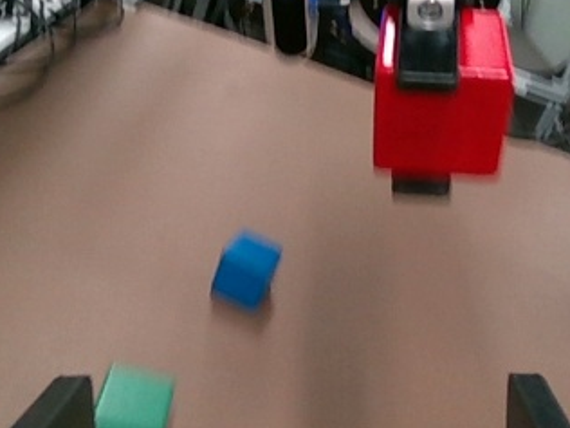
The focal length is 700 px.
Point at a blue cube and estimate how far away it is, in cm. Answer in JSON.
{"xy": [251, 260], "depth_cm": 68.5}
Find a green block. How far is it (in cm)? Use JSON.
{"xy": [134, 405], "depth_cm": 48.8}
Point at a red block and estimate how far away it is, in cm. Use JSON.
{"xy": [432, 136], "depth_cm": 32.3}
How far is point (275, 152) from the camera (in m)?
1.011
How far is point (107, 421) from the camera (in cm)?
47.0
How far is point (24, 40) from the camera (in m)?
1.062
